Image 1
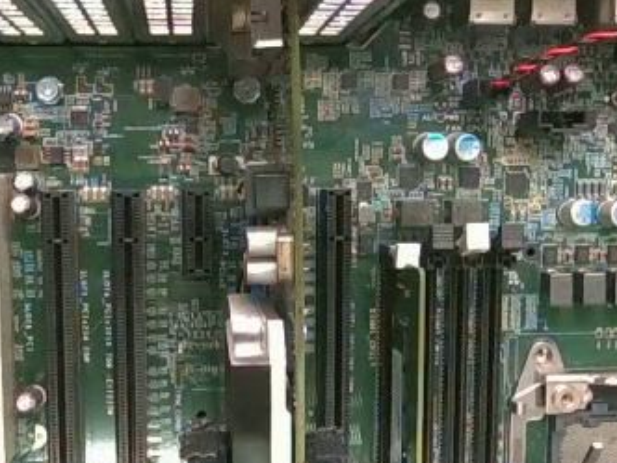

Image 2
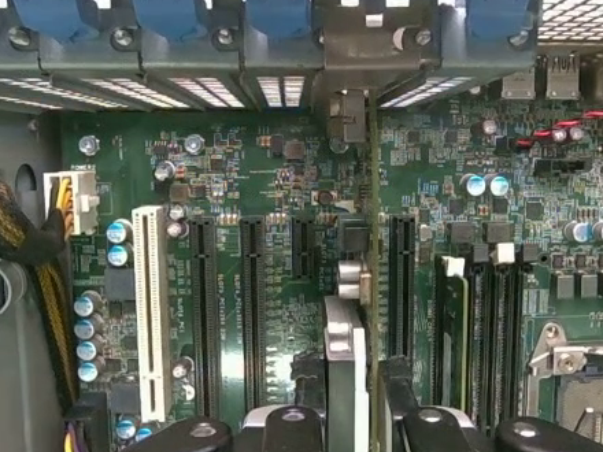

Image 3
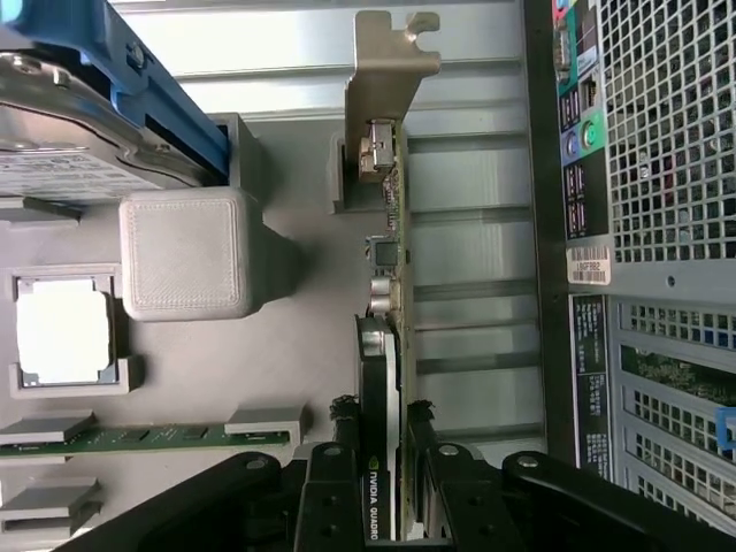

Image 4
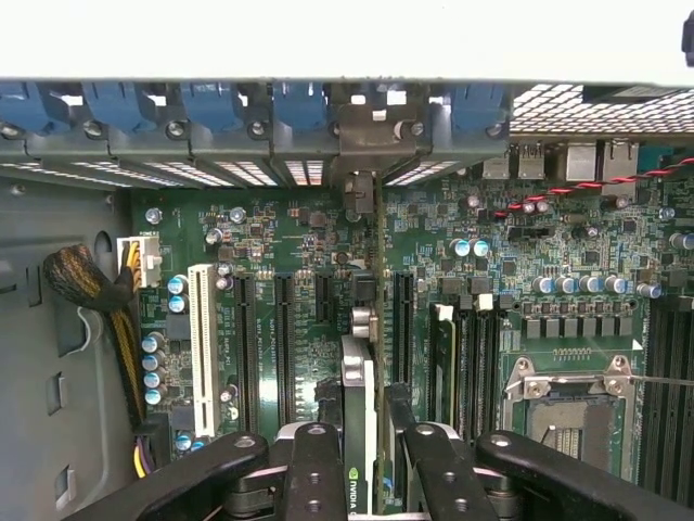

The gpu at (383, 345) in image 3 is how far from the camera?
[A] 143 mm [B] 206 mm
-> A
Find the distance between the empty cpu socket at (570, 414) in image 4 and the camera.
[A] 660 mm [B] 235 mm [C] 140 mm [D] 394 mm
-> B
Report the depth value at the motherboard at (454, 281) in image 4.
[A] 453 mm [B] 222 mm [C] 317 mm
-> B
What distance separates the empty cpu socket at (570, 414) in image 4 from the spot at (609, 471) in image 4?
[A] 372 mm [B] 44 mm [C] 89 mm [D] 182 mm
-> B
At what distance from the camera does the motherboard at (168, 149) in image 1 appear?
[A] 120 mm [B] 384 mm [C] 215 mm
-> C
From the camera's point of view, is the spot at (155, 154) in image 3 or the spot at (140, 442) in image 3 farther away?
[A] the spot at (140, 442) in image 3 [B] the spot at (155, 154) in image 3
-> A
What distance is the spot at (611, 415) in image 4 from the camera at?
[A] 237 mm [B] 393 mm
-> A
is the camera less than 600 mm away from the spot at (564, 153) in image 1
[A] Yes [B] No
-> A
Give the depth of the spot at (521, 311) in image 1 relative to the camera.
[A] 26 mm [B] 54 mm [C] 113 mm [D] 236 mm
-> D
